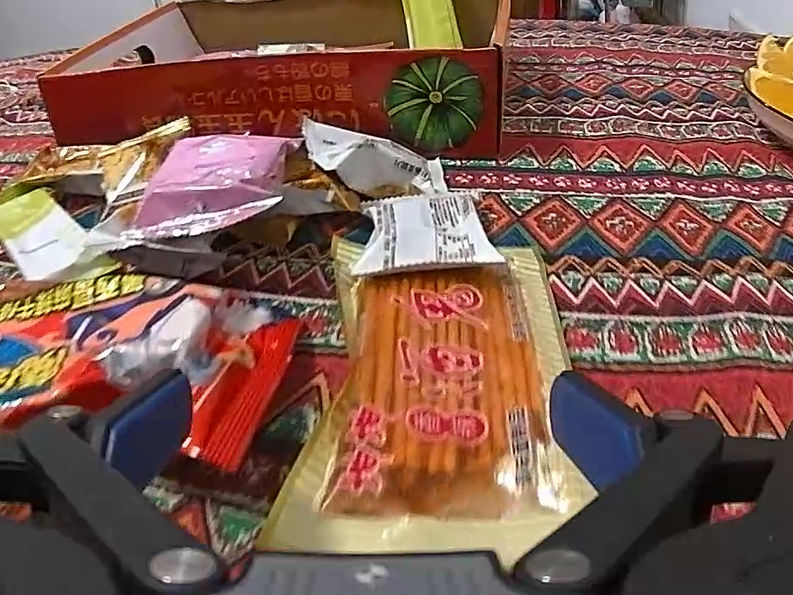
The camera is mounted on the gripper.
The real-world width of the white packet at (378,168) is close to 0.03m.
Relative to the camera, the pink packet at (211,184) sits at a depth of 0.28m.
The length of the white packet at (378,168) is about 0.08m.
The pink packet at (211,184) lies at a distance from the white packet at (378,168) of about 0.09m.
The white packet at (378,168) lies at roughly 0.33m from the camera.
